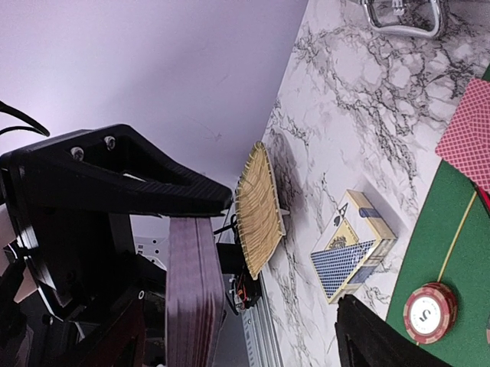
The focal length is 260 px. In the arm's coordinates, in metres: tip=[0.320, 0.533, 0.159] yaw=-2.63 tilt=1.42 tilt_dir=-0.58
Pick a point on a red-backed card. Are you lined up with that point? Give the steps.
Red-backed card: at (463, 147)
Spot straight below the gripper: (432, 296)
Gap right in the picture ≈ 0.060 m
Gap up in the picture ≈ 0.076 m
Picture right, in the arm's axes = (cos(yaw), sin(yaw)) = (cos(-2.63), sin(-2.63)) = (-0.872, -0.490)
Picture up, in the arm's axes = (-sin(yaw), cos(yaw)) = (0.490, -0.872)
Move = gap right × picture right + gap up × picture up = 0.060 × (-0.872, -0.490) + 0.076 × (0.490, -0.872) = (-0.015, -0.096) m
Target = tip + move = (0.320, 0.533) + (-0.015, -0.096) = (0.305, 0.437) m
Length of the move = √((-0.015)² + (-0.096)²) = 0.097 m
Lined up (within 0.02 m)? 0.097 ≥ 0.02, so no
